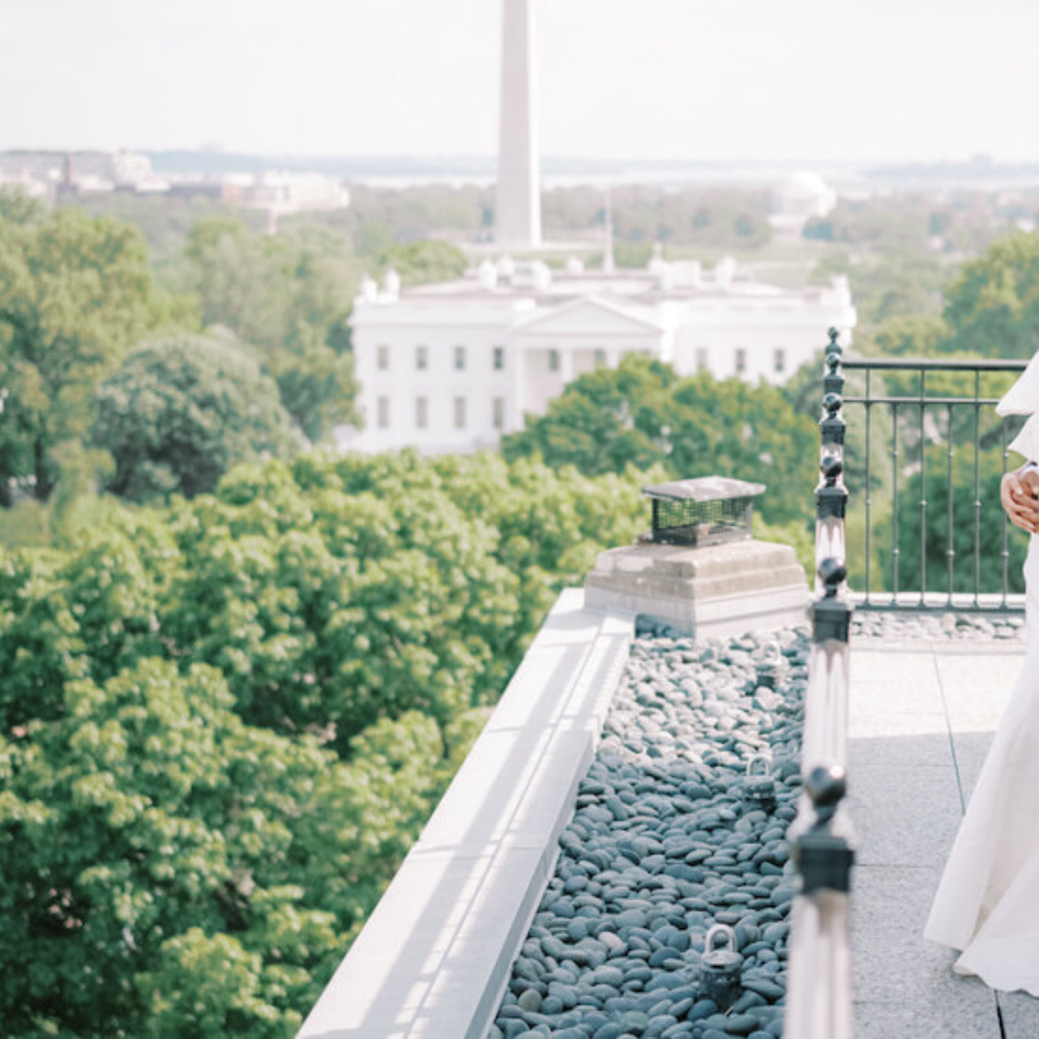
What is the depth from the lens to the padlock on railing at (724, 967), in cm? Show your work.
Opposite edges: (722, 924), (720, 1010)
Actual size across the line of sight ≈ 23.7 cm
Size in pixels = sqrt((722 - 720)^2 + (1010 - 924)^2) = 86 px
Focal length ≈ 2030 px
Depth = focal length * actual size / size in pixels = 2030 * 23.7 / 86 = 559.4 cm
